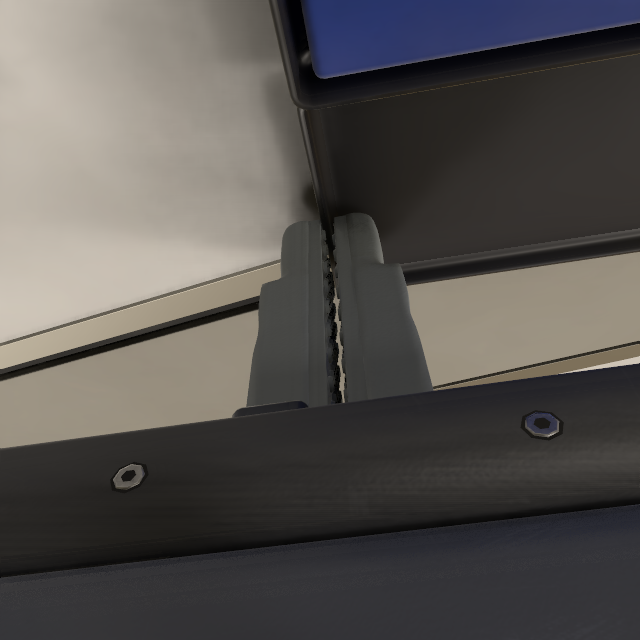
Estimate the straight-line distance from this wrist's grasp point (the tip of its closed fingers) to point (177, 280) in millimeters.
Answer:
53

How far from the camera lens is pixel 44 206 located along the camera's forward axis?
0.154 metres

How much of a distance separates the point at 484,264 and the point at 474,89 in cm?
6.0

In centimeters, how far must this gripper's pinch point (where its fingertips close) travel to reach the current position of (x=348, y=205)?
1.3

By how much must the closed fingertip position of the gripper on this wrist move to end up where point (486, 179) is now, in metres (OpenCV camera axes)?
(0.039, -0.017, -0.011)

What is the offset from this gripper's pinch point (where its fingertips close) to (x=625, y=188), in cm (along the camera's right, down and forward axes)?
(7.8, -1.6, -0.4)

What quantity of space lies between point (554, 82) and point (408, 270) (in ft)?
0.219

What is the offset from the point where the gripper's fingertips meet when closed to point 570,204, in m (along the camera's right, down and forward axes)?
(0.065, -0.012, -0.001)

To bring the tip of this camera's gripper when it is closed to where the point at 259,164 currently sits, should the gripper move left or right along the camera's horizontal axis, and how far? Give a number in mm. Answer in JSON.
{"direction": "left", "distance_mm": 18}

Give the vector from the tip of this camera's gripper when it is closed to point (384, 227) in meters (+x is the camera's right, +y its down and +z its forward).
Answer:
(0.014, -0.006, 0.002)

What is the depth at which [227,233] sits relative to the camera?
168 mm

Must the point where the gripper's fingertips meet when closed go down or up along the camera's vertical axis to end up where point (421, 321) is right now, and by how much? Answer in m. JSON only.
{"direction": "down", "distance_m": 0.020}

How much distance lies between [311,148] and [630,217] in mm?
97

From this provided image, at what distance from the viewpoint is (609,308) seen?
0.219m

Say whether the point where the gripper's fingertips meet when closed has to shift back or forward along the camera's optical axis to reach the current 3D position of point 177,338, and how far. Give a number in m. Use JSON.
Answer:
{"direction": "forward", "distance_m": 0.051}

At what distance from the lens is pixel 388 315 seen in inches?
4.53

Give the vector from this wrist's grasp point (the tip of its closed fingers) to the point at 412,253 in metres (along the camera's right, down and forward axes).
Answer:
(0.024, 0.000, 0.012)

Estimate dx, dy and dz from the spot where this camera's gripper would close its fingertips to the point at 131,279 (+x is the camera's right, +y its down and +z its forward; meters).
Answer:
(-0.061, 0.007, 0.020)

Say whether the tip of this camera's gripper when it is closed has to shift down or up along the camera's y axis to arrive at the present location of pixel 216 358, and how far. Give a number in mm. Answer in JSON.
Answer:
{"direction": "down", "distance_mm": 34}

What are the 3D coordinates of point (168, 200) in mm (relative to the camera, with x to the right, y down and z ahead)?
(-39, -31, 155)
